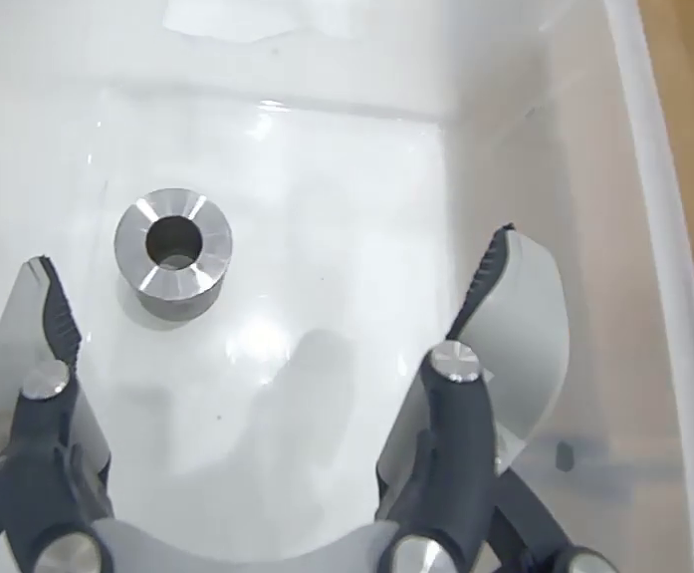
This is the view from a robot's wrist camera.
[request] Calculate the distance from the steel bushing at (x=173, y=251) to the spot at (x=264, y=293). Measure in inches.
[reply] 2.1 inches
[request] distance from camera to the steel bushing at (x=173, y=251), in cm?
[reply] 15.7 centimeters
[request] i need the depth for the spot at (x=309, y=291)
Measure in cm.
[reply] 20.9 centimeters
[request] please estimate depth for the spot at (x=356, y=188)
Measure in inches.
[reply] 8.9 inches
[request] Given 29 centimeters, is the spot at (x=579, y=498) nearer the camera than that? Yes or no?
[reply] yes
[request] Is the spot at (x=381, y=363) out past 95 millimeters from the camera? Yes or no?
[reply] yes
